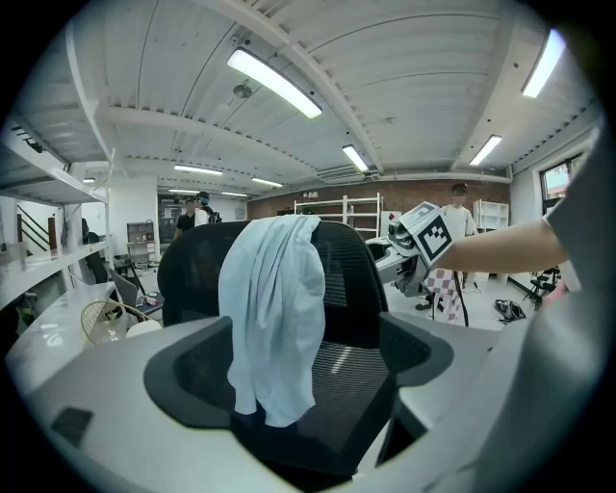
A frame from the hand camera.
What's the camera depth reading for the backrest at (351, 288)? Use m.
0.15
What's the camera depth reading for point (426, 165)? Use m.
3.02
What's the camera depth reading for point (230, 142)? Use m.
2.36
